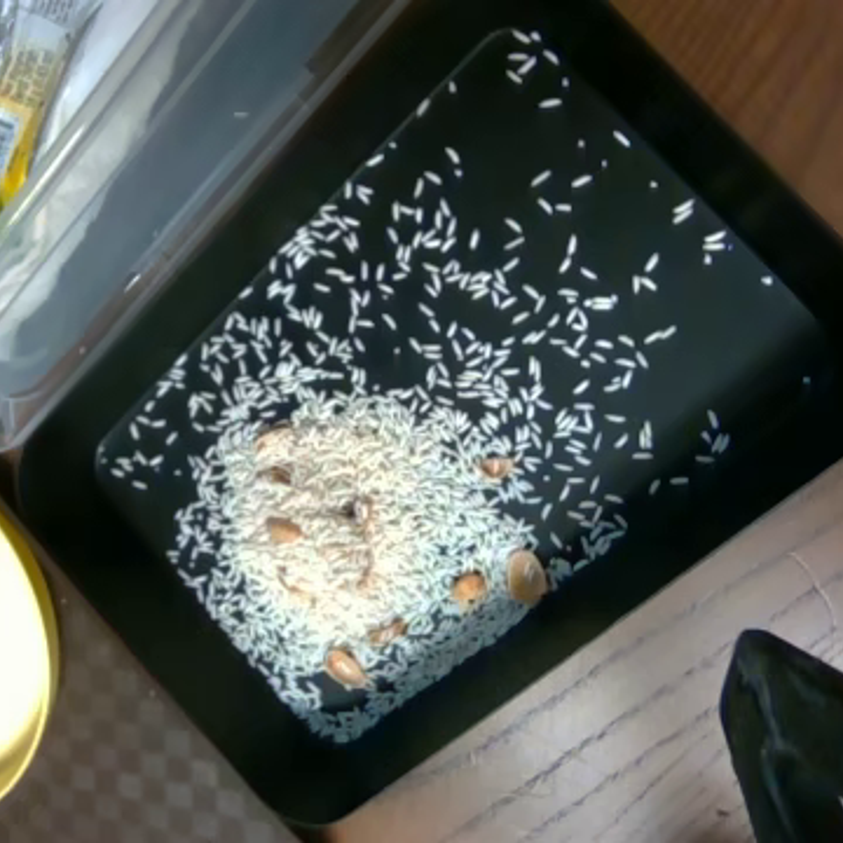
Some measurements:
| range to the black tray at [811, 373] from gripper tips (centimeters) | 23 |
